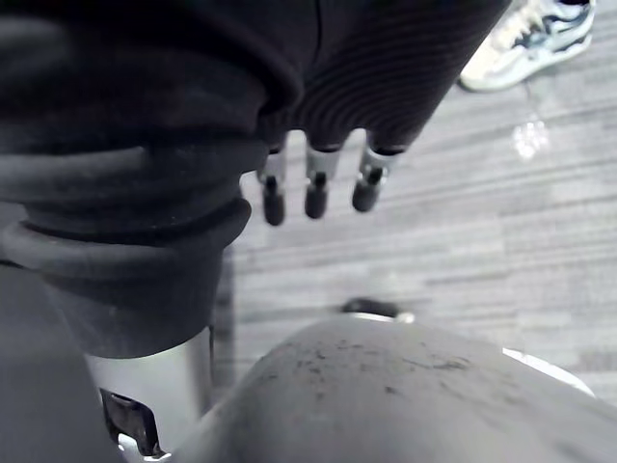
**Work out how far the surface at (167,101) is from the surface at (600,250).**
25.4 inches

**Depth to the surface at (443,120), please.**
22.4 inches

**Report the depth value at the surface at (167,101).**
1.7 inches

